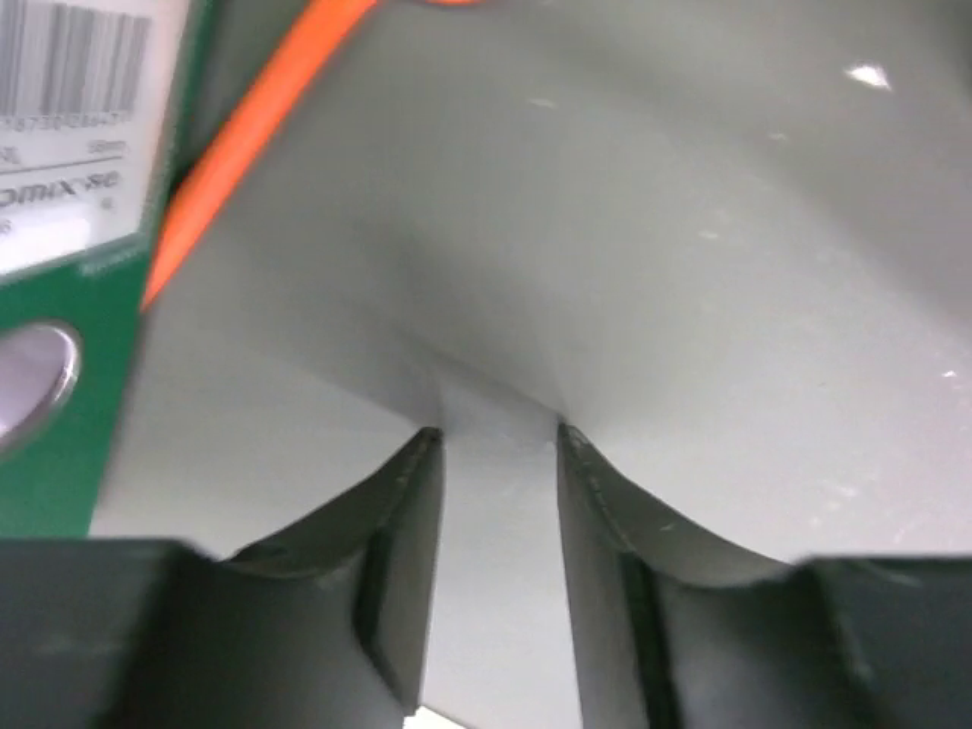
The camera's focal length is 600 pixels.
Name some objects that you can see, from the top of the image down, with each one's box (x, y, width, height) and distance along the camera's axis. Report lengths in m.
- orange plastic handle: [143, 0, 234, 310], 0.105 m
- green package: [0, 0, 210, 536], 0.085 m

